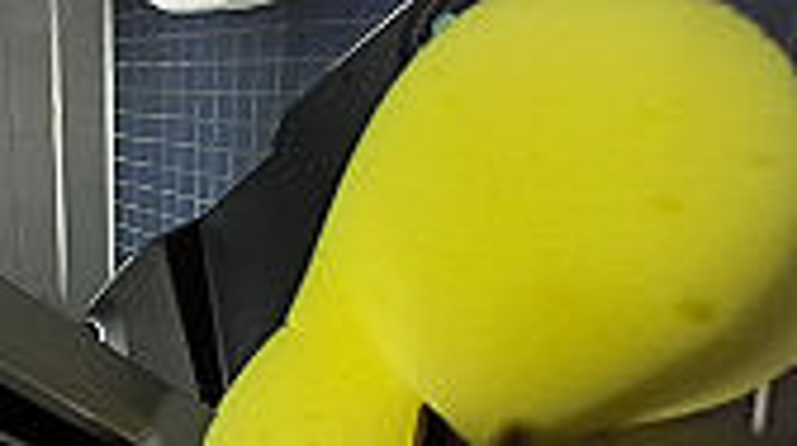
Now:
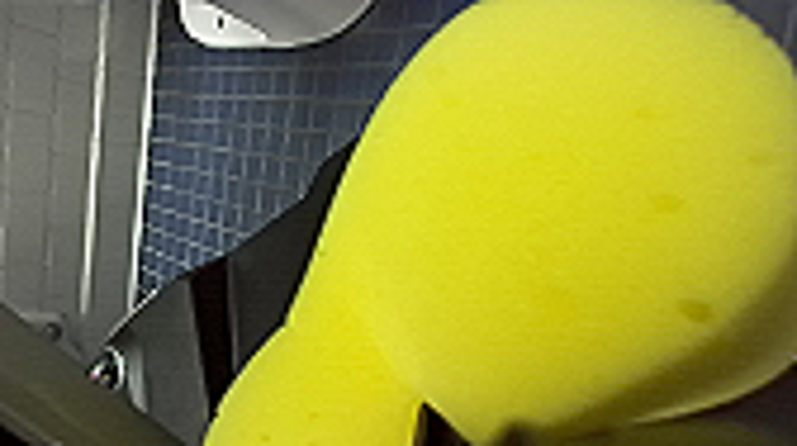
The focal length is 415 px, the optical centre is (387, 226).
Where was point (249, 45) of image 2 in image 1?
[209, 8]
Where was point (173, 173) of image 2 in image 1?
[142, 147]
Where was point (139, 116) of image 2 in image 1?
[101, 90]
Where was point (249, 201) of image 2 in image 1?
[221, 170]
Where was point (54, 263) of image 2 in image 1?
[27, 245]
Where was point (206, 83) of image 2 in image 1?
[168, 51]
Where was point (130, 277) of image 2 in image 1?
[108, 256]
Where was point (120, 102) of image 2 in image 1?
[80, 75]
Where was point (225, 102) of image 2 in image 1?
[189, 69]
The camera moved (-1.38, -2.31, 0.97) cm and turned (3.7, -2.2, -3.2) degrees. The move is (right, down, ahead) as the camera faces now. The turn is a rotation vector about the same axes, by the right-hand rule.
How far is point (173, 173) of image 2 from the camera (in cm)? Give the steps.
In image 1: (142, 147)
Lens distortion: small
With the camera's turn undone = (142, 147) rotated by (-3.7, 2.2, 3.2) degrees = (169, 163)
Disparity in y = 163 - 173 = -10 px
Pixels from centre = 163 - 226 = -63 px
Depth = (focal length × move down - pixels from centre × move ahead) / disparity = (415 × (-2.31) - (-63) × 0.97) / (-10) = (-958.65 - (-61.11)) / (-10) = -897.54 / (-10) = 89.8 cm
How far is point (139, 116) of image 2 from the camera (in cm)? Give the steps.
In image 1: (101, 90)
Lens distortion: small
With the camera's turn undone = (101, 90) rotated by (-3.7, 2.2, 3.2) degrees = (136, 108)
Disparity in y = 108 - 116 = -8 px, too small to triangulate
Depth ≈ 95.3 cm
